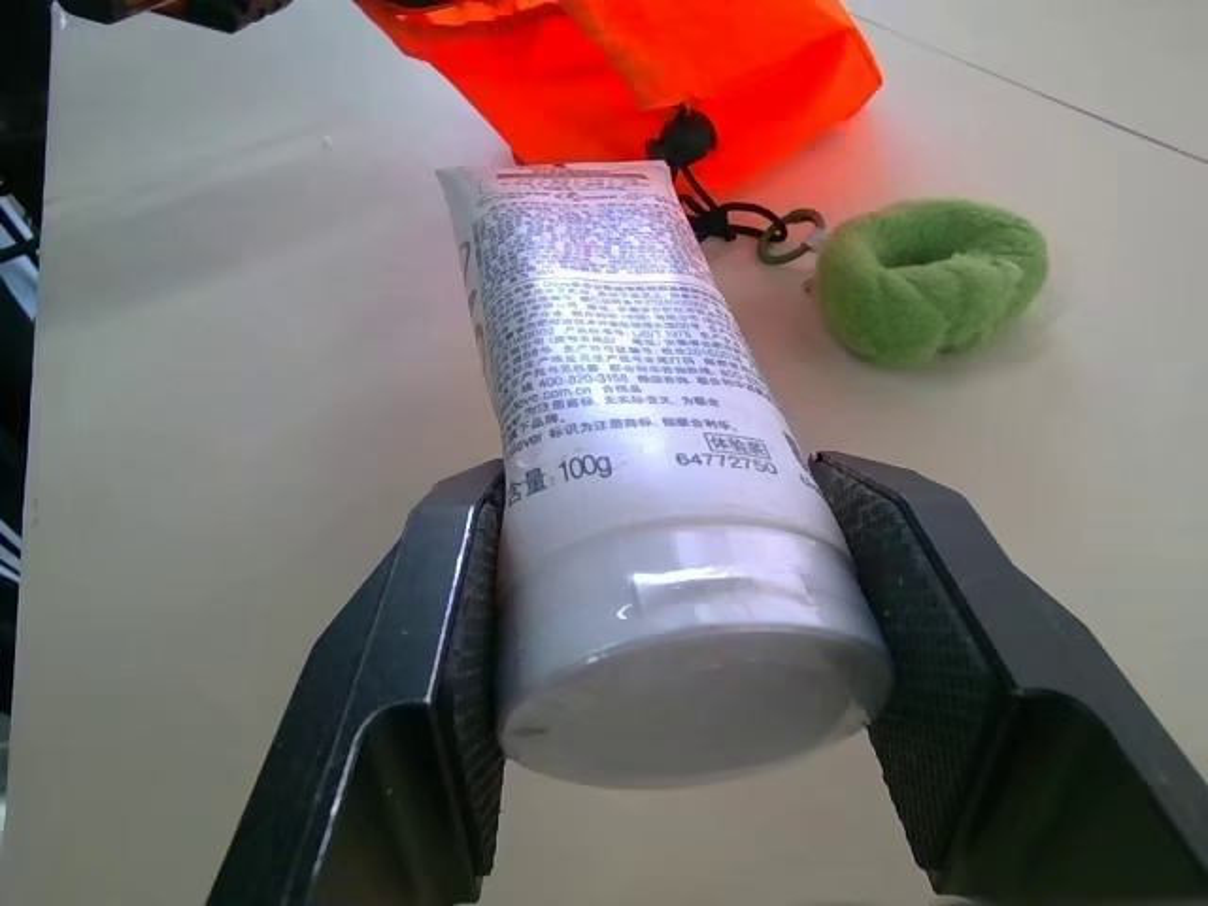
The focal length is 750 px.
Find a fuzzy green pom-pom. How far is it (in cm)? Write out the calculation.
Location: (920, 278)
Edge pixels: (821, 307), (1044, 247)
Size in the image = √((1044 - 821)² + (307 - 247)²) = 231 px
Physical size ≈ 5.8 cm
Distance from the camera = focal length × physical size / size in the image = 750 × 5.8 / 231 = 18.8 cm
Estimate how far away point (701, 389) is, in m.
0.092
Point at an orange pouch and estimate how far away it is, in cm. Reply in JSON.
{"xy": [638, 51], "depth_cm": 20.9}
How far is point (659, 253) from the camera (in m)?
0.126
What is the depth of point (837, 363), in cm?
20.2
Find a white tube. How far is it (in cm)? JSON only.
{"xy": [689, 640], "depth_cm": 6.4}
